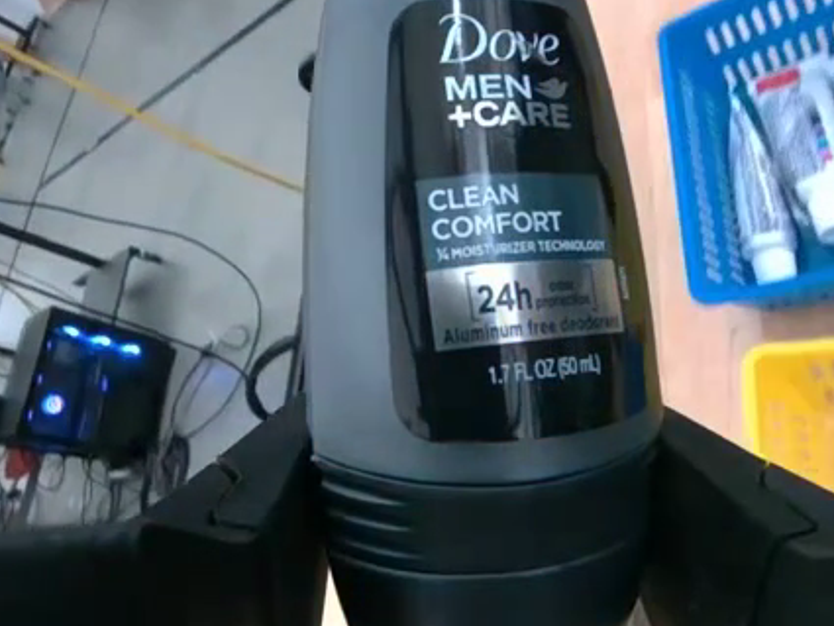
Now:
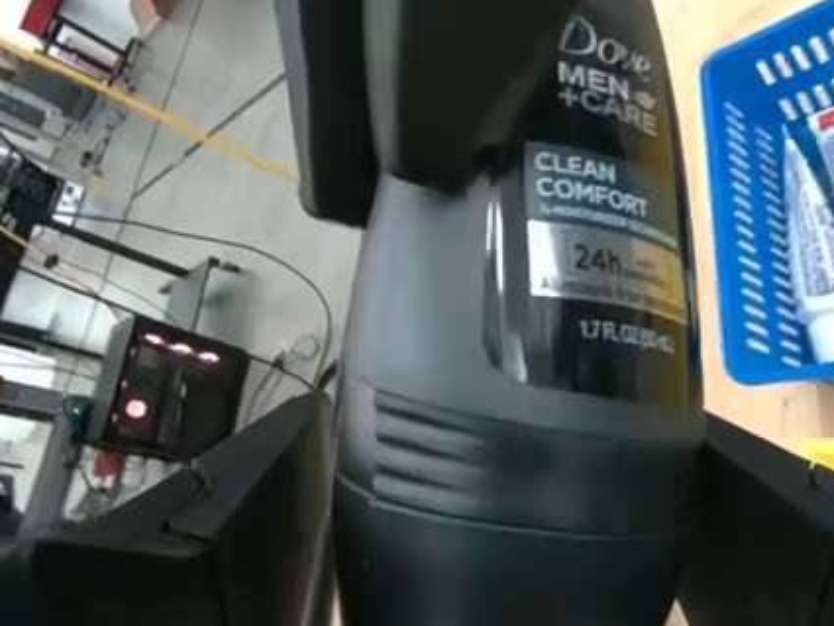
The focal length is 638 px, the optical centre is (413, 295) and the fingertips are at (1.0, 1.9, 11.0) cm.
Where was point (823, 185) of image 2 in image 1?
[763, 139]
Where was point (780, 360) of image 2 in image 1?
[731, 284]
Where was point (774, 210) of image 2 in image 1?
[721, 163]
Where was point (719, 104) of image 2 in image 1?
[674, 69]
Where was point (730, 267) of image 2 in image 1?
[691, 209]
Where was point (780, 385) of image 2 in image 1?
[732, 305]
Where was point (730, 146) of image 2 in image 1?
[685, 106]
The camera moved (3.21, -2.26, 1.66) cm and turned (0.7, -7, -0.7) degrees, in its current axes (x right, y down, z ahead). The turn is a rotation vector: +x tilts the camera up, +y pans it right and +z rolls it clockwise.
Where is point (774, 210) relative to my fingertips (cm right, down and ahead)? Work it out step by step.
Same point in image 1: (721, 163)
Lens distortion: small
Corrected for the turn = (721, 163) rotated by (-0.7, 7, 0.7) degrees = (824, 167)
Parallax in x = 824 − 774 = 50 px
Pixels from centre = 824 − 413 = 411 px
Depth = (focal length × move right − pixels from centre × move ahead) ÷ parallax = (638 × 3.21 − 411 × 1.66) ÷ 50 = (2047.98 − 682.26) ÷ 50 = 1365.72 ÷ 50 = 27.3 cm
Right of the camera ≈ 15.6 cm
Down from the camera ≈ -3.6 cm
Offset = (right, down, depth) − fingertips = (15.6, -3.6, 27.3) − (1.0, 1.9, 11.0) = (14.6, -5.5, 16.3) cm
Would closing now pinch that exact spot? no
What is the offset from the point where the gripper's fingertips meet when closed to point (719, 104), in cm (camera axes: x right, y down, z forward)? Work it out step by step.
Same point in image 1: (674, 69)
Lens distortion: small
Corrected for the turn = (674, 69) rotated by (-0.7, 7, 0.7) degrees = (772, 68)
Parallax in x = 772 − 719 = 53 px
Pixels from centre = 772 − 413 = 359 px
Depth = (focal length × move right − pixels from centre × move ahead) ÷ parallax = (638 × 3.21 − 359 × 1.66) ÷ 53 = (2047.98 − 595.94) ÷ 53 = 1452.04 ÷ 53 = 27.4 cm
Right of the camera ≈ 13.3 cm
Down from the camera ≈ -8.2 cm
Offset = (right, down, depth) − fingertips = (13.3, -8.2, 27.4) − (1.0, 1.9, 11.0) = (12.3, -10.1, 16.4) cm
Would closing now pinch that exact spot? no
